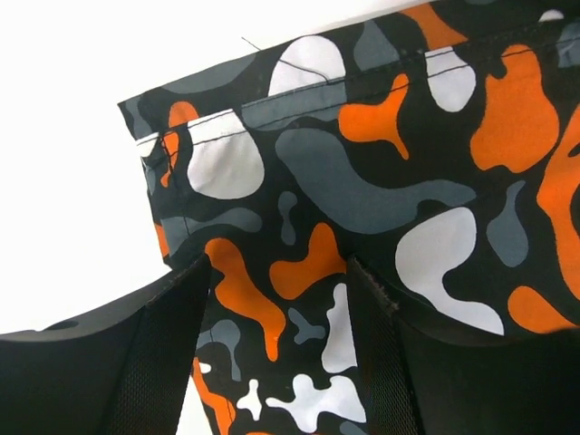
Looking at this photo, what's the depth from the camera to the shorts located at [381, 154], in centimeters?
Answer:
13.4
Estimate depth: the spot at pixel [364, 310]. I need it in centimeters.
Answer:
10.4
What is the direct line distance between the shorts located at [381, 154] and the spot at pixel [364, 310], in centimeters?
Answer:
6.1
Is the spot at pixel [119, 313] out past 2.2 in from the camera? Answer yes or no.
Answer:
yes
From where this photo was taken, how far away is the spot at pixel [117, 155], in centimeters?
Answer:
15.3
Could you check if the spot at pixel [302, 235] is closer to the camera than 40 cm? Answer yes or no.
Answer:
yes
